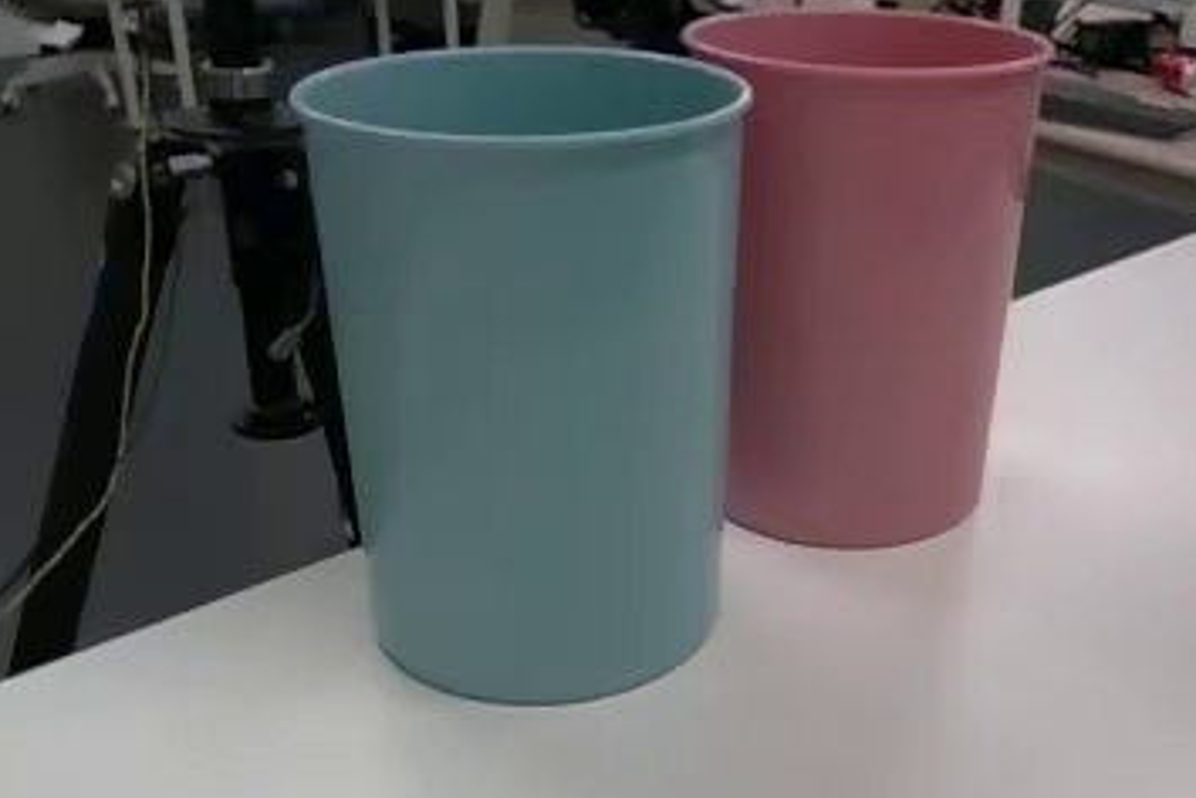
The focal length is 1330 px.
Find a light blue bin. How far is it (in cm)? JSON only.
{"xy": [528, 312], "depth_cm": 43.8}
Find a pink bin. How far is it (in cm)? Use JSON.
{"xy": [880, 201], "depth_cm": 54.6}
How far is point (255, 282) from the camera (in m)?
0.904
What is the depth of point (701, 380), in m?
0.494
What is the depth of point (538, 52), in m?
0.549
